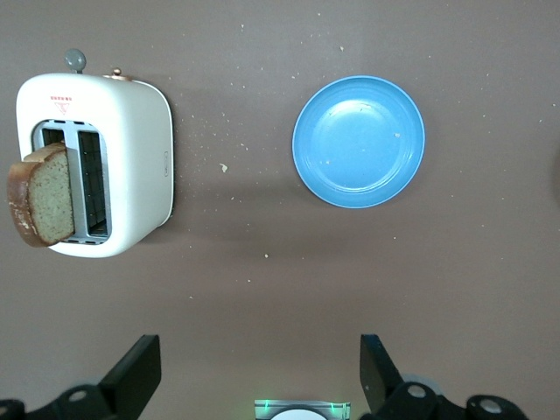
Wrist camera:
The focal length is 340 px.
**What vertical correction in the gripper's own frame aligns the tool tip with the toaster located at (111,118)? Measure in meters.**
0.15 meters up.

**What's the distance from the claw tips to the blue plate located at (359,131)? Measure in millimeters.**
424 millimeters.

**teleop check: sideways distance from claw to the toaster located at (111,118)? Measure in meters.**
0.18 meters to the left.

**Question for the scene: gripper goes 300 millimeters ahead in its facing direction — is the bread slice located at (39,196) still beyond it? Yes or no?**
No.

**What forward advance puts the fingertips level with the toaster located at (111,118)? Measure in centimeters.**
23 centimeters.

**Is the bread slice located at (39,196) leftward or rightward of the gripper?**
Left.

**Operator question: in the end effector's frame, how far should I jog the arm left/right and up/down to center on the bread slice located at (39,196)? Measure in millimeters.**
246 millimeters to the left; 64 millimeters up.

